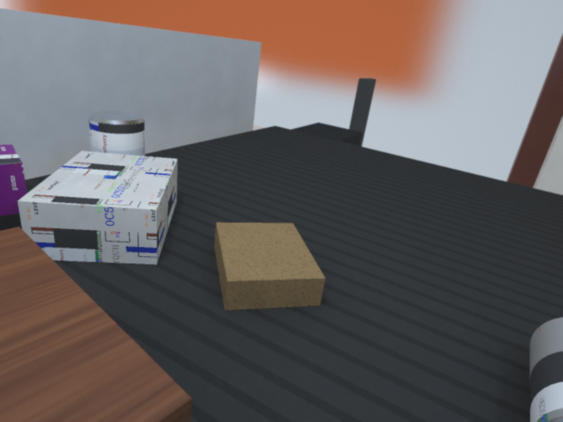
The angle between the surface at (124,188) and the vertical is 90°.
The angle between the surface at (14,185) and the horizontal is 90°.
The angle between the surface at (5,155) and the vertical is 90°.
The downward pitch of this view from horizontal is 23°.
